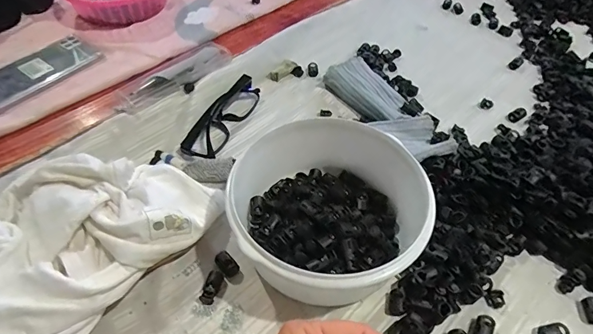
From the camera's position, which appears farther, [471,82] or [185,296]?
[471,82]

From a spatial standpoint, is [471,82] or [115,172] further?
[471,82]

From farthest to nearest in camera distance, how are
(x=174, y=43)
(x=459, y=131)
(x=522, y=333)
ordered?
(x=174, y=43)
(x=459, y=131)
(x=522, y=333)

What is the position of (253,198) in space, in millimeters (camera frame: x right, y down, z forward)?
(-41, 30, 365)

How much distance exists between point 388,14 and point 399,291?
1.603 ft

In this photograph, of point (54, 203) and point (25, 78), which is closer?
point (54, 203)

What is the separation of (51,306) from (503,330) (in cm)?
34.5

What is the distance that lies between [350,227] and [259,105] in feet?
0.75

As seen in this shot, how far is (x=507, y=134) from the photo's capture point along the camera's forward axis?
45.5cm

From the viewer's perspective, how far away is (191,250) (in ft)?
1.17

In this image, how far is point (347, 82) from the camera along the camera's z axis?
0.48 m

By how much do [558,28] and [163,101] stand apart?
1.917 feet

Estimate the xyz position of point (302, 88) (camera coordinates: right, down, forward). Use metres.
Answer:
(0.007, -0.104, 0.521)

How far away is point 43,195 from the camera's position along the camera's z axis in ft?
1.09

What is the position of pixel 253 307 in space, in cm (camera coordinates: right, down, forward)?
(-3.7, 11.8, 32.5)

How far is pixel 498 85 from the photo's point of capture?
0.53 metres

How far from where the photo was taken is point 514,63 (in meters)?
0.56

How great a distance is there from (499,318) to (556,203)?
4.59 inches

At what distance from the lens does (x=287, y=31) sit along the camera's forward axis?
0.61 metres

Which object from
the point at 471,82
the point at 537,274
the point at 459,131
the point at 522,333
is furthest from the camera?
the point at 471,82

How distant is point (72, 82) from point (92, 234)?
0.32 meters

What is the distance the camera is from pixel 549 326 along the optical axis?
0.31 metres

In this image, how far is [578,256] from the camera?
1.134ft
